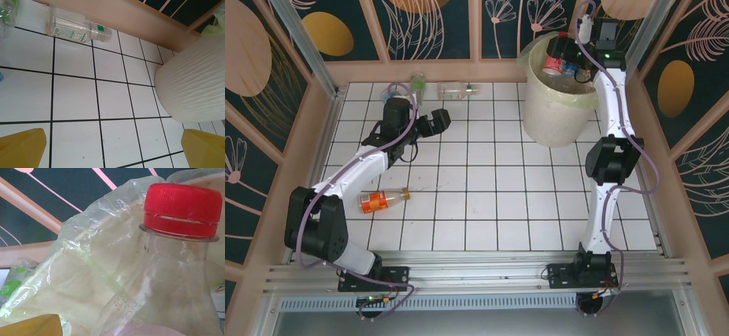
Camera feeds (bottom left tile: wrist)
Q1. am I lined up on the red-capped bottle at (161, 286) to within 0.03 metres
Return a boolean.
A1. true

